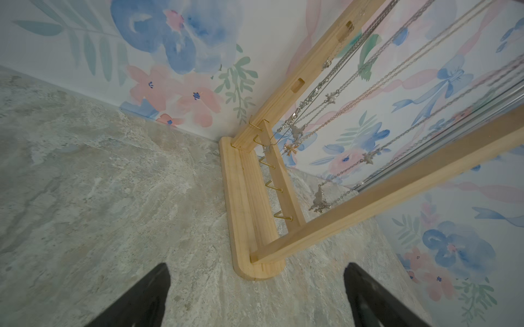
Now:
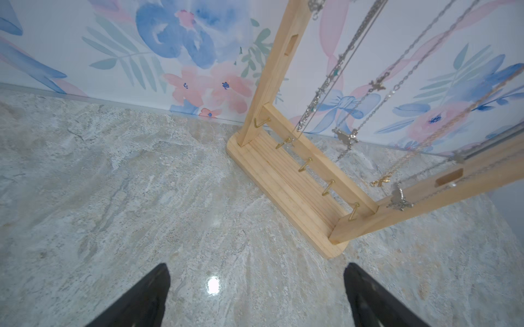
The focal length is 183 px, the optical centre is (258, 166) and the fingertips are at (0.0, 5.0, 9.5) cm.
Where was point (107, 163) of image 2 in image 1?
[22, 154]
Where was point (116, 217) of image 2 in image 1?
[36, 231]
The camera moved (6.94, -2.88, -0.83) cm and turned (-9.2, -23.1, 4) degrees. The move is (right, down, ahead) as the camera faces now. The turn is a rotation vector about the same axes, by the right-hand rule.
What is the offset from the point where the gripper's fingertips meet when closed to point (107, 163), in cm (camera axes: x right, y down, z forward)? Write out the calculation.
In image 1: (22, 154)
Lens distortion: small
With the camera's turn undone = (22, 154) rotated by (9.2, 23.1, -4) degrees = (153, 142)
Parallax in x = 153 − 107 = 46 px
Pixels from centre = 153 − 258 = -105 px
Depth = (focal length × move right − pixels from centre × move ahead) ÷ parallax = (183 × 6.94 − (-105) × (-0.83)) ÷ 46 = (1270.02 − 87.15) ÷ 46 = 1182.87 ÷ 46 = 25.7 cm
Right of the camera = (x − centre x) × depth ÷ focal length = (107 − 258) × 25.7 ÷ 183 = -21.2 cm
Down from the camera = (y − centre y) × depth ÷ focal length = (163 − 166) × 25.7 ÷ 183 = -0.4 cm
From the fingertips = (right, down, depth) − fingertips = (-21.2, -0.4, 25.7) − (0.0, 5.0, 9.5) = (-21.2, -5.4, 16.2) cm
Between the fingers? no
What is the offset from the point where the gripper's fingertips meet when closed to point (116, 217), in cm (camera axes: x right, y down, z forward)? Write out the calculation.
In image 1: (36, 231)
Lens distortion: small
With the camera's turn undone = (36, 231) rotated by (9.2, 23.1, -4) degrees = (170, 194)
Parallax in x = 170 − 116 = 54 px
Pixels from centre = 170 − 258 = -88 px
Depth = (focal length × move right − pixels from centre × move ahead) ÷ parallax = (183 × 6.94 − (-88) × (-0.83)) ÷ 54 = (1270.02 − 73.04) ÷ 54 = 1196.98 ÷ 54 = 22.2 cm
Right of the camera ≈ -17.2 cm
Down from the camera ≈ 5.8 cm
From the fingertips = (right, down, depth) − fingertips = (-17.2, 5.8, 22.2) − (0.0, 5.0, 9.5) = (-17.2, 0.8, 12.7) cm
Between the fingers? no
